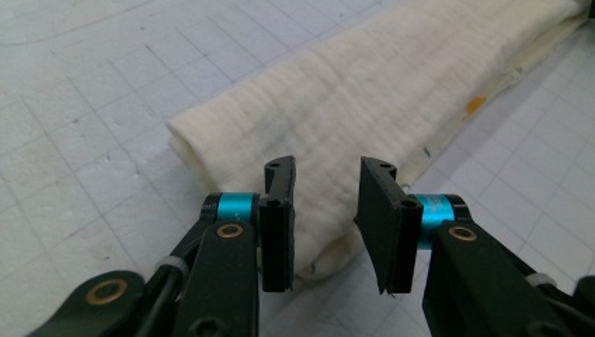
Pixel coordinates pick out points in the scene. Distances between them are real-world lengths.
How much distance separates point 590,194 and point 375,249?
0.426ft

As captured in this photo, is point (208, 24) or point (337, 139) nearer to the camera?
point (337, 139)

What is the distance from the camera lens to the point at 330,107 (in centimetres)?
13.6

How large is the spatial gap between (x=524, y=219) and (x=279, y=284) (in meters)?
0.117

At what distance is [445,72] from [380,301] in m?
0.117

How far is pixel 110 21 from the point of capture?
6.42 inches

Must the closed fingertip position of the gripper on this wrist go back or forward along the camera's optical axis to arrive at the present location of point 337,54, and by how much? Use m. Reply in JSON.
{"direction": "forward", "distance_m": 0.036}

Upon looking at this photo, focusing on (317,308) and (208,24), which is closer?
(317,308)

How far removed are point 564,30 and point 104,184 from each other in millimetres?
287

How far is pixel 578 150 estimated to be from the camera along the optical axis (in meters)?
0.155

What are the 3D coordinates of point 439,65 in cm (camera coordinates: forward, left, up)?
(15.7, -7.4, 5.4)

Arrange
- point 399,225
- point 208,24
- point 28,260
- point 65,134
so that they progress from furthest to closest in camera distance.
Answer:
point 208,24 > point 65,134 > point 28,260 > point 399,225

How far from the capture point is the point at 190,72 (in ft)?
0.496

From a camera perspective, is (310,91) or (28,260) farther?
(310,91)

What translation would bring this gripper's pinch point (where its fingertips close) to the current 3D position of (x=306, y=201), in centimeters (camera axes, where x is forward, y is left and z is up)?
(-1.1, 0.7, -0.4)

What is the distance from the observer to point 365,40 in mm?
156

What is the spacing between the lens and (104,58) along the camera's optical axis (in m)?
0.150

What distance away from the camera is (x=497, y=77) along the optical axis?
170 millimetres

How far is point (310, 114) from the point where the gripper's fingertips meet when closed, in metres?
0.036

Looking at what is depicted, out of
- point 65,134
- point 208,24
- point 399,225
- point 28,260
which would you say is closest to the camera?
point 399,225

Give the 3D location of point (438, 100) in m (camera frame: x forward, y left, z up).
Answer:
(0.148, -0.069, 0.033)

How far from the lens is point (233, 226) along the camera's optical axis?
70 millimetres

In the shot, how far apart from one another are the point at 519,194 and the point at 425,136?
50 millimetres

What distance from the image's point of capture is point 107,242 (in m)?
0.107

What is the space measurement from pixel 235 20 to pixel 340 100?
86 mm

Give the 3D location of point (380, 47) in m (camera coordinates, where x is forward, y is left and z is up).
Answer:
(0.156, -0.043, 0.062)

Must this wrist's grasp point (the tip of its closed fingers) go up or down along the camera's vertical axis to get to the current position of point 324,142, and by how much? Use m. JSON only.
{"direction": "up", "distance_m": 0.018}
